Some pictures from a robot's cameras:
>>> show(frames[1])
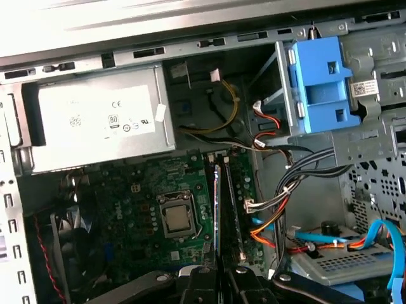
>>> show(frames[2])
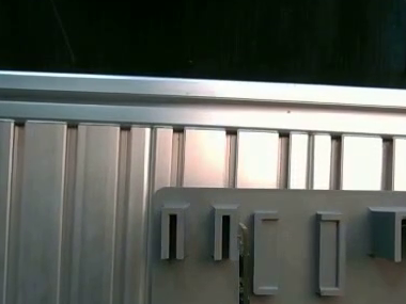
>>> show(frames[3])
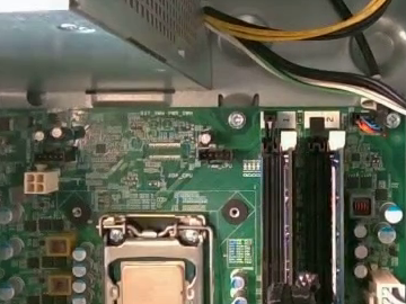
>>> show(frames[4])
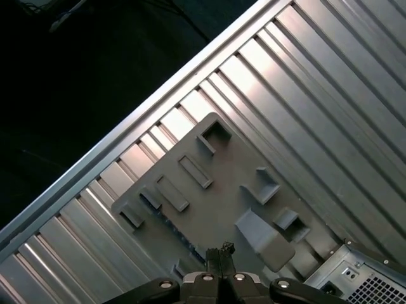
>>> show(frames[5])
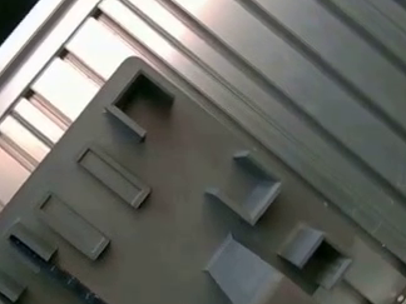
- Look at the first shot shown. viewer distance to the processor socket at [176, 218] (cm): 36.6
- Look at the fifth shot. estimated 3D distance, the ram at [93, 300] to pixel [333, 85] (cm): 24.0
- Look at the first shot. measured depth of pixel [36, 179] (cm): 23.9
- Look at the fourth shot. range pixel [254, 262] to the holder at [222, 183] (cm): 12.3
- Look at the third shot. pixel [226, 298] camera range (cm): 21.4
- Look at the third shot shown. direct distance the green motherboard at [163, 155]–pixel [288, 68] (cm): 7.1
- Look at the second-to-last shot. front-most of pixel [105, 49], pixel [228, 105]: pixel [228, 105]
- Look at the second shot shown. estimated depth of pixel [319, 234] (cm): 29.6
